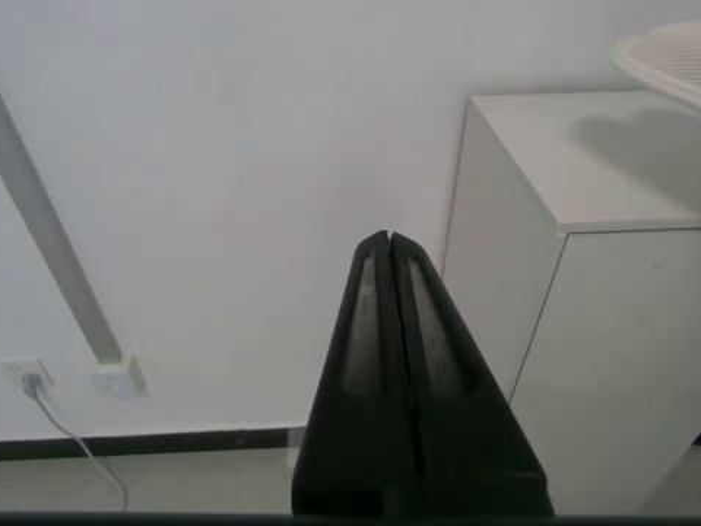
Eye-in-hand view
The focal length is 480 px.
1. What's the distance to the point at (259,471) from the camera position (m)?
approximately 0.93 meters
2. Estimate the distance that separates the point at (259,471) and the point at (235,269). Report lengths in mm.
approximately 469 millimeters
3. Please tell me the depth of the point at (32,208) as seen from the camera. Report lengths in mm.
approximately 580 millimeters
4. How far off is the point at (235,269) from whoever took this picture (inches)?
approximately 27 inches
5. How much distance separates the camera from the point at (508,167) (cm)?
approximately 42 centimeters
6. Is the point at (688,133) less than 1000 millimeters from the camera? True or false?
true
